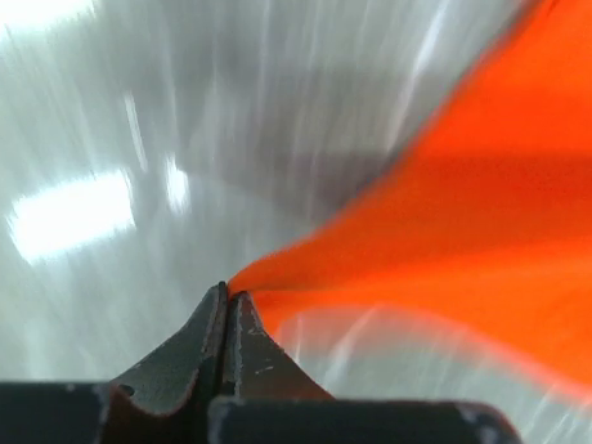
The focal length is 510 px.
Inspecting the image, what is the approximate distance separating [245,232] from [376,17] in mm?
109

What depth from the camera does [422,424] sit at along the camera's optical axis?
0.108ft

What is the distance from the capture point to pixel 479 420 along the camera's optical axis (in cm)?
3.4

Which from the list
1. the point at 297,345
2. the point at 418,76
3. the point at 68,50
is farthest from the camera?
the point at 297,345

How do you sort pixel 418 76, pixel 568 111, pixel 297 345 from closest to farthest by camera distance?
pixel 418 76 < pixel 568 111 < pixel 297 345

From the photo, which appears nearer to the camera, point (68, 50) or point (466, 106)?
point (68, 50)

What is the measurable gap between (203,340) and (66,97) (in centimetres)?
13.8

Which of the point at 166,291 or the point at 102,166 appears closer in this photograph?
the point at 102,166

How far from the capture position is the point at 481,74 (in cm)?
23.8

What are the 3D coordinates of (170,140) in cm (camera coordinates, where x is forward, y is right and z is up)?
(21.1, -5.3, 3.4)

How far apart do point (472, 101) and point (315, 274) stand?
0.109 metres

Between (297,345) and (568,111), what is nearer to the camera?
(568,111)

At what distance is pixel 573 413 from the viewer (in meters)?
0.395

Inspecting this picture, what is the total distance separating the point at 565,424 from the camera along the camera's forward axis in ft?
1.310

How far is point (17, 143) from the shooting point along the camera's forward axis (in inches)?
7.60

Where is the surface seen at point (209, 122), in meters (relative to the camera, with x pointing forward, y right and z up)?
(0.212, -0.037, 0.042)

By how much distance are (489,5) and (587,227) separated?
12.8 centimetres

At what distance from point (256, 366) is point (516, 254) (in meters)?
0.222

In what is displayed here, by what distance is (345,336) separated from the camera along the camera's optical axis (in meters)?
0.291

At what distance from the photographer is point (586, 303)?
31.2 cm

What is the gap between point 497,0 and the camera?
224 millimetres

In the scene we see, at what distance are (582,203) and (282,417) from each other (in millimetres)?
281

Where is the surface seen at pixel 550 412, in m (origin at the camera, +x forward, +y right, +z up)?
(0.386, 0.189, -0.143)
